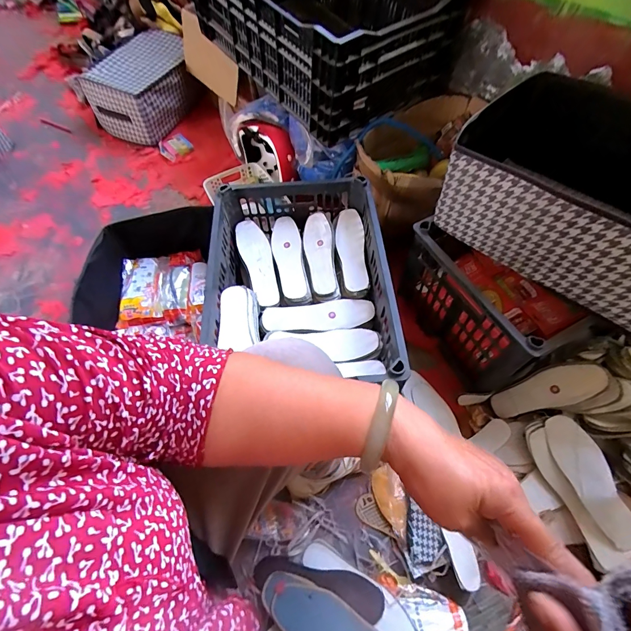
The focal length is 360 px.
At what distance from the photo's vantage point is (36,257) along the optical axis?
1188 mm

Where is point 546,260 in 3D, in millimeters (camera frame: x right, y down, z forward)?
(385, -92, 595)

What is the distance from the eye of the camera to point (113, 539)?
8.19 inches

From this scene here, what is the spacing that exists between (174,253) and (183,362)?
32.40 inches

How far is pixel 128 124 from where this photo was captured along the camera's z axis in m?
1.405

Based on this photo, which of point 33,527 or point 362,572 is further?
point 362,572

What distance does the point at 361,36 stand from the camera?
672mm

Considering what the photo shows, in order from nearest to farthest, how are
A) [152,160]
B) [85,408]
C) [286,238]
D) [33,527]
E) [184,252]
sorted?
[33,527], [85,408], [286,238], [184,252], [152,160]

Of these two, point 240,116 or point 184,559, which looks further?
point 240,116

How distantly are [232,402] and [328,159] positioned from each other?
33.41 inches

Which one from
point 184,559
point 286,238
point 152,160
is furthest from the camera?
point 152,160

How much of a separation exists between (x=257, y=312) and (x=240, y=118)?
2.239 ft

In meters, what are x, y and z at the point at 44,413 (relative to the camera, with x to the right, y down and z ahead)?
(-0.152, 0.055, 0.200)

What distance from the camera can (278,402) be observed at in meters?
0.280

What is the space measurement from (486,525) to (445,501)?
0.046 meters

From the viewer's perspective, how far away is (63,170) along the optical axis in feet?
4.424

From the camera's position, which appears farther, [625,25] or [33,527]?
[625,25]

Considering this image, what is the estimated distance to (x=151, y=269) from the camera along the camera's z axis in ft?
3.203

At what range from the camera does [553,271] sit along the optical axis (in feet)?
1.973

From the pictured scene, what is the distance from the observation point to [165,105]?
139.4cm

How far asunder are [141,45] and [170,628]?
6.258 feet

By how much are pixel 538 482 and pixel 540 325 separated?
13.32 inches

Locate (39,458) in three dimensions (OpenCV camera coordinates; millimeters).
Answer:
(-145, 75, 186)
